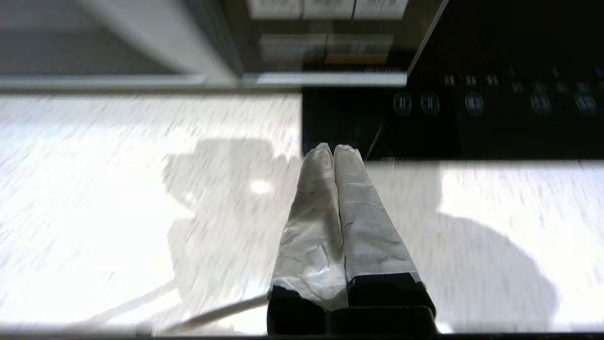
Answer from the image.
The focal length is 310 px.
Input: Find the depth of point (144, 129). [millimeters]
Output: around 220 millimeters
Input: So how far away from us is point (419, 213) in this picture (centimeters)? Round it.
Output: around 20 centimeters
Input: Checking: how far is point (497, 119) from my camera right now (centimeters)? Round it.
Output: around 21 centimeters
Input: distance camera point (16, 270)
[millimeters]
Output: around 197 millimeters
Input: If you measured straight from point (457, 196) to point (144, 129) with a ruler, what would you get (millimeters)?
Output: around 220 millimeters
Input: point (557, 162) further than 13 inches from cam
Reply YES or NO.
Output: NO
